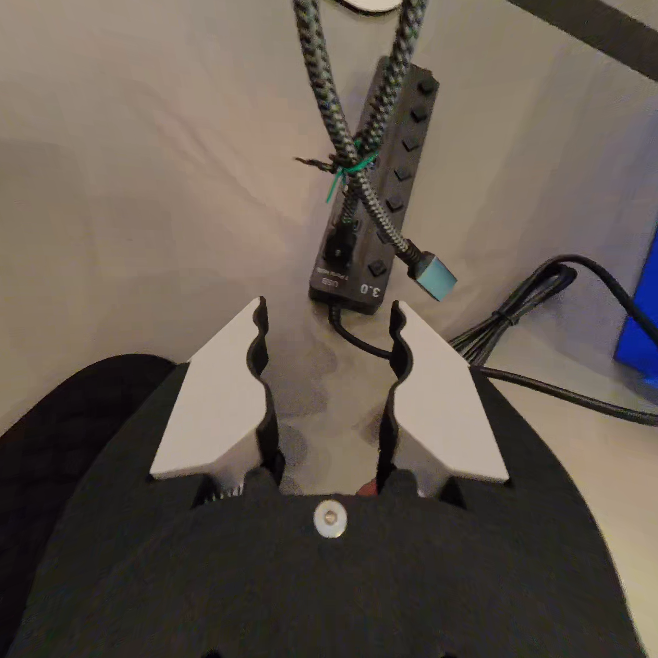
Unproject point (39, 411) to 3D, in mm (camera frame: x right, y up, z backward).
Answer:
(-154, -44, -147)

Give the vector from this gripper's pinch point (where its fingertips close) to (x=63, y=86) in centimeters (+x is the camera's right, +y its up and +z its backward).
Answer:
(-18.7, 15.6, -4.1)

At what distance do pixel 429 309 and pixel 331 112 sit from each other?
13.3 cm

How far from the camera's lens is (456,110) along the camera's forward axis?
0.685ft

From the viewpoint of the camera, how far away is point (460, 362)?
0.304ft

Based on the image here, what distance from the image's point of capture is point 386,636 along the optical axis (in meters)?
0.04

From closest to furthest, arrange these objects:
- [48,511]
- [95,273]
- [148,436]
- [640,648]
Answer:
[640,648] < [148,436] < [48,511] < [95,273]

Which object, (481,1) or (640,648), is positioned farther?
(481,1)

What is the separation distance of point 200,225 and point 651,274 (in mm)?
308

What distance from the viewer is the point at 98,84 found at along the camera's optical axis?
196mm

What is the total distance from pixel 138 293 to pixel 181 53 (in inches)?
7.16

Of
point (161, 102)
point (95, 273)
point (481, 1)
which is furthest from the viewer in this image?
point (481, 1)

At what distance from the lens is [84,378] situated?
5.96 inches

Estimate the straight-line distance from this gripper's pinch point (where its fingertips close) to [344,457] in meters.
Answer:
0.10

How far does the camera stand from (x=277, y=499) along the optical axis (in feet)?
0.17

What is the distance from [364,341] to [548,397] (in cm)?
12.5

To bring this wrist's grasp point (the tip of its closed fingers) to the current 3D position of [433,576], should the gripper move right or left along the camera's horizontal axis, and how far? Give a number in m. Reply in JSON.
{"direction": "right", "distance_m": 0.016}

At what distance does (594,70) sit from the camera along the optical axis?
0.22 metres

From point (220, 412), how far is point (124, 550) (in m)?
0.03

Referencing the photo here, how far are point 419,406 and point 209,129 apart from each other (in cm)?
22.9

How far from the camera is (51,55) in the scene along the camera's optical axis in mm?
197

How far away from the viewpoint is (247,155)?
0.20 metres

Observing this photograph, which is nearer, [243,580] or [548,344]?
[243,580]

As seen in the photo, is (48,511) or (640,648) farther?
(48,511)

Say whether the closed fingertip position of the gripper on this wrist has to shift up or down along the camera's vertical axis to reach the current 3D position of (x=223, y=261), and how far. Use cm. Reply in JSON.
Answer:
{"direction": "up", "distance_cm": 3.0}

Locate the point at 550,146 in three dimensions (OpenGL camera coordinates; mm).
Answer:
(167, 138, -208)

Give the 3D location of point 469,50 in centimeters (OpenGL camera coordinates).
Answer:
(11.0, 21.9, -21.7)
